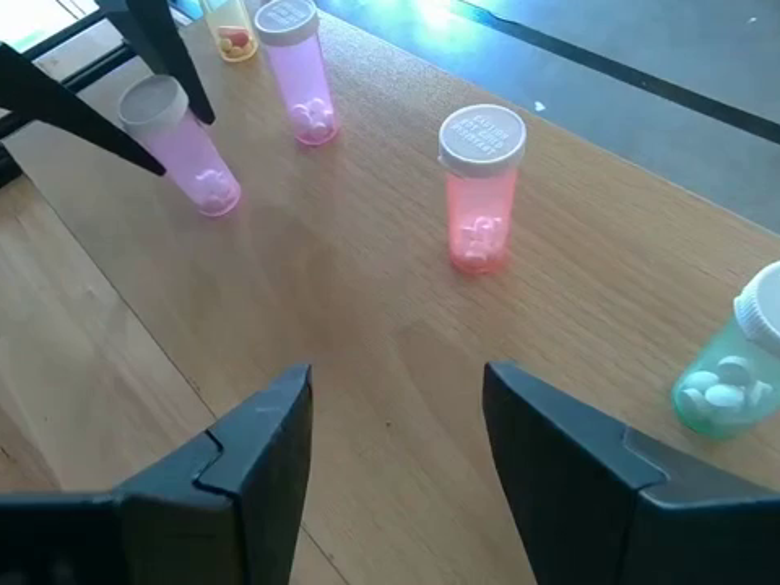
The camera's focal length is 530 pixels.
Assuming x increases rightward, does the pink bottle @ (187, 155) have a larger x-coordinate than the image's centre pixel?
No
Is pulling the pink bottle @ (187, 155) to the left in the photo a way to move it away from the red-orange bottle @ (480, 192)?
Yes
